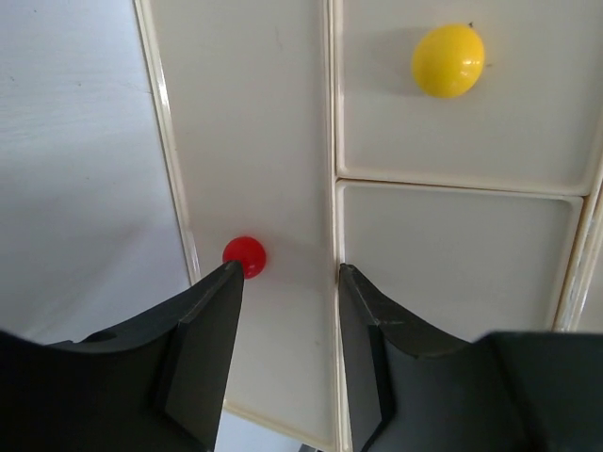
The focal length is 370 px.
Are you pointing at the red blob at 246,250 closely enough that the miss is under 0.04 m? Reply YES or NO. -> YES.
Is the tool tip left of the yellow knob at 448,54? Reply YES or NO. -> YES.
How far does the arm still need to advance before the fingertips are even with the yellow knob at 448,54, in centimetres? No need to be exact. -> Roughly 2 cm.
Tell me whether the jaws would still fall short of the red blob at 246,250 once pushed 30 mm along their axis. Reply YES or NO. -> NO.
